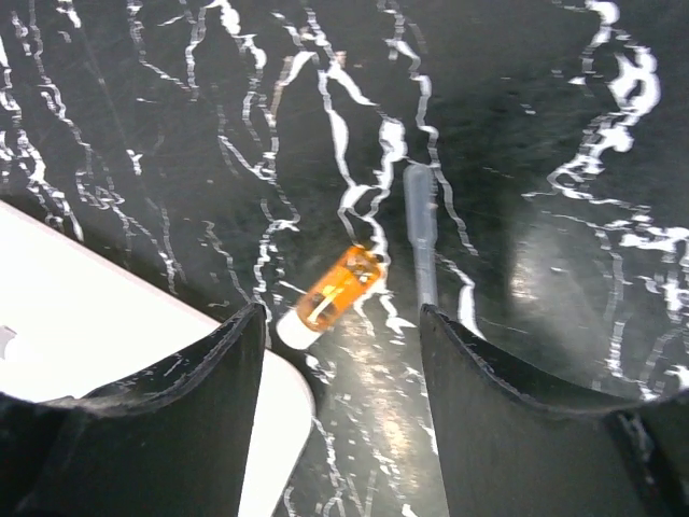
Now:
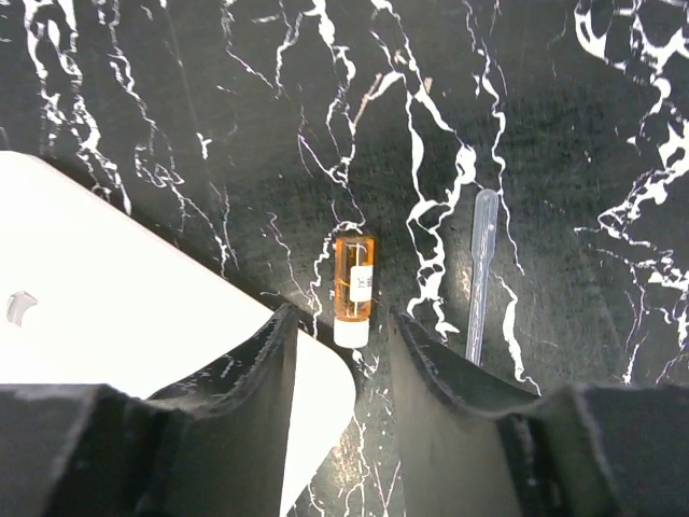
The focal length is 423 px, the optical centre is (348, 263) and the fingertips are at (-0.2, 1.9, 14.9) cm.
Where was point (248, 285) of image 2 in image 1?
[196, 298]
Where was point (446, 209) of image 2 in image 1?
[378, 192]
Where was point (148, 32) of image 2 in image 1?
[69, 56]
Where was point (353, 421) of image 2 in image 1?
[317, 431]
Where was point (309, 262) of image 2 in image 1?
[250, 267]
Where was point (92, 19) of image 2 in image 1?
[19, 53]
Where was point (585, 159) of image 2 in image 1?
[524, 113]
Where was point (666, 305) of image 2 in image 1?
[648, 271]
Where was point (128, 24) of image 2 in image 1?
[51, 51]
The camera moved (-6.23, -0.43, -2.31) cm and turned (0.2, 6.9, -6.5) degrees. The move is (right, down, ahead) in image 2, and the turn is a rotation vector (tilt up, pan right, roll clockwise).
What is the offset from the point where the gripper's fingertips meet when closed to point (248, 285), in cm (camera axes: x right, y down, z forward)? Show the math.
In image 1: (196, 298)
Lens distortion: small
With the camera's turn undone = (196, 298) rotated by (-0.2, -6.9, 6.5) degrees = (132, 280)
Disparity in x = 132 - 248 = -116 px
Pixels from centre = 132 - 348 = -216 px
Depth = (focal length * move right - pixels from centre * move ahead) / disparity = (423 * (-6.23) - (-216) * (-2.31)) / (-116) = (-2635.29 - 498.96) / (-116) = -3134.25 / (-116) = 27.0 cm
Right of the camera = (x - centre x) * depth / focal length = (248 - 348) * 27.0 / 423 = -6.4 cm
Down from the camera = (y - centre y) * depth / focal length = (285 - 263) * 27.0 / 423 = 1.4 cm
Offset = (right, down, depth) - fingertips = (-6.4, 1.4, 27.0) - (-0.2, 1.9, 14.9) = (-6.2, -0.5, 12.1) cm
Is that point where the fingertips would close? no
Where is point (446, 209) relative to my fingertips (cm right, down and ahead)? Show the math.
In image 1: (378, 192)
Lens distortion: small
With the camera's turn undone = (378, 192) rotated by (-0.2, -6.9, 6.5) degrees = (335, 195)
Disparity in x = 335 - 446 = -111 px
Pixels from centre = 335 - 348 = -13 px
Depth = (focal length * move right - pixels from centre * move ahead) / disparity = (423 * (-6.23) - (-13) * (-2.31)) / (-111) = (-2635.29 - 30.03) / (-111) = -2665.32 / (-111) = 24.0 cm
Right of the camera = (x - centre x) * depth / focal length = (446 - 348) * 24.0 / 423 = 5.6 cm
Down from the camera = (y - centre y) * depth / focal length = (209 - 263) * 24.0 / 423 = -3.1 cm
Offset = (right, down, depth) - fingertips = (5.6, -3.1, 24.0) - (-0.2, 1.9, 14.9) = (5.8, -5.0, 9.1) cm
Is that point where the fingertips would close? no
